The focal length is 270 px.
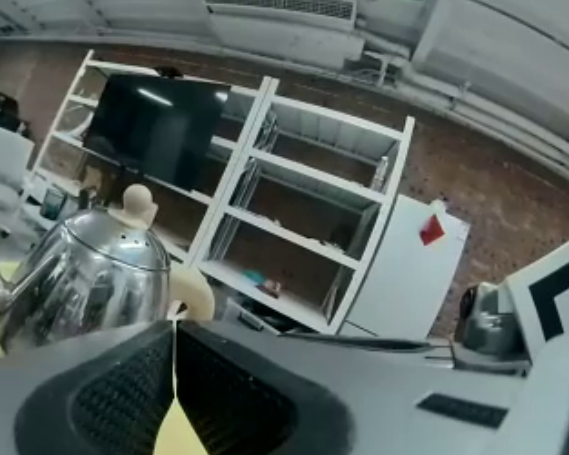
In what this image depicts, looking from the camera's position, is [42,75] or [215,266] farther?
[42,75]

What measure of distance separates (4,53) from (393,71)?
6485 millimetres

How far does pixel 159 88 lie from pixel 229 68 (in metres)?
1.19

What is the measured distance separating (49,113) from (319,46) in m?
3.44

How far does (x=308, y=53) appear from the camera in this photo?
2.24m

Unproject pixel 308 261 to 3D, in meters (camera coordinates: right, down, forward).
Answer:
(0.197, 0.275, 2.381)

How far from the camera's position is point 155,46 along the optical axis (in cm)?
258.7

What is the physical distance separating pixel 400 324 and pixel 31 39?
6304mm

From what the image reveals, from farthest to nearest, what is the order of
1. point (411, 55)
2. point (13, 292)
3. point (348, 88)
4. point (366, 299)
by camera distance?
point (348, 88) > point (411, 55) > point (366, 299) > point (13, 292)

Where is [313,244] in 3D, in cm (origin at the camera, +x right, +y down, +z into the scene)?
(17.9, 10.6, 177.9)

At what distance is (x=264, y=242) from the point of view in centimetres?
240.9

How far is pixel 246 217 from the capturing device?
5.815 feet

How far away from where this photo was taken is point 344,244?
2.15 metres

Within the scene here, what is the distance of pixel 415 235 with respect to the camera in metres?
1.77

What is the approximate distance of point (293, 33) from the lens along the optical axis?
2006mm

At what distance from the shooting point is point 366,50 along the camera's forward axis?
6.681ft

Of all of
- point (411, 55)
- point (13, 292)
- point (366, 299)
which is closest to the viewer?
point (13, 292)

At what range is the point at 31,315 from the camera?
5.13 inches

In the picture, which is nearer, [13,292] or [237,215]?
[13,292]

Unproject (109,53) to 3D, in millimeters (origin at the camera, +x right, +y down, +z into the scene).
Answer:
(-2131, -2317, 2628)

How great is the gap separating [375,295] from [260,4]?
2.22 metres

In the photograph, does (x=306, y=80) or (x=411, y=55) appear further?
(x=306, y=80)

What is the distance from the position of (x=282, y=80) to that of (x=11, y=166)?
8.517 ft
